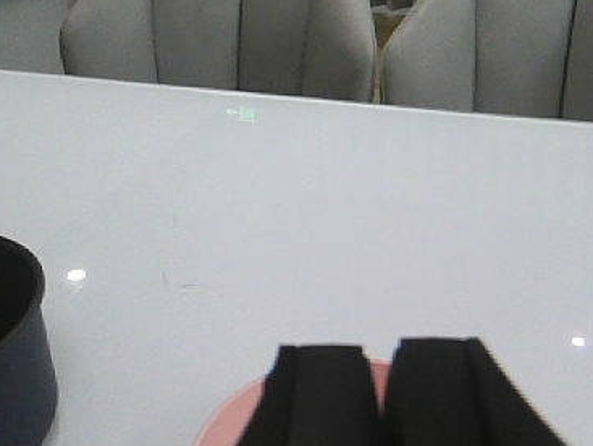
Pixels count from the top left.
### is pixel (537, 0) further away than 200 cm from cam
No.

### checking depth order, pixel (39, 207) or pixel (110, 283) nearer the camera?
Pixel (110, 283).

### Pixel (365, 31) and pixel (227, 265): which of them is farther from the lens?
Pixel (365, 31).

